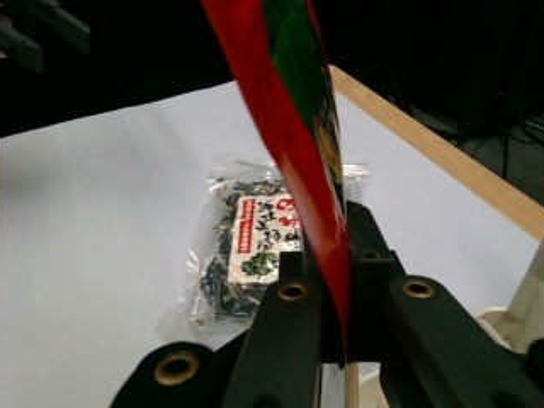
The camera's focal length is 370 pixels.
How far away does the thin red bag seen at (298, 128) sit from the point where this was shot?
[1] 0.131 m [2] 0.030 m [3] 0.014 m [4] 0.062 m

[4] 0.062 m

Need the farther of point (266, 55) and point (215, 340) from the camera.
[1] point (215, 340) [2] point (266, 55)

[1] point (215, 340)

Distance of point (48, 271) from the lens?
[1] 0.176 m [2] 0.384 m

[2] 0.384 m

